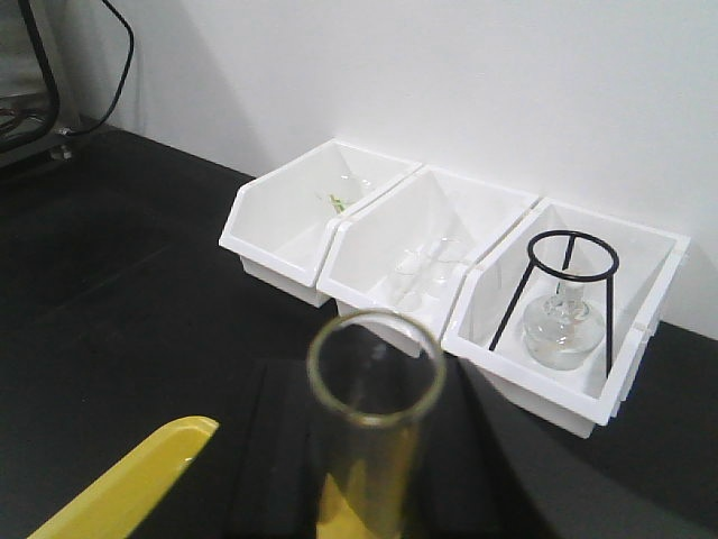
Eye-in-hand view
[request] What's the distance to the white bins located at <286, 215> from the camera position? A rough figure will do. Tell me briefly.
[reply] Close to 77cm.
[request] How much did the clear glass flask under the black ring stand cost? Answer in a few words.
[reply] Can't tell from the photo.
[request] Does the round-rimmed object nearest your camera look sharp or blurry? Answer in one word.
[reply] Blurry
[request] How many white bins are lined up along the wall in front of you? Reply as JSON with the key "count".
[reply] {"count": 3}
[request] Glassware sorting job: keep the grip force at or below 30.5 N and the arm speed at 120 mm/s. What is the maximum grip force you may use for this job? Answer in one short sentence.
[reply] The maximum grip force is 30.5 N.
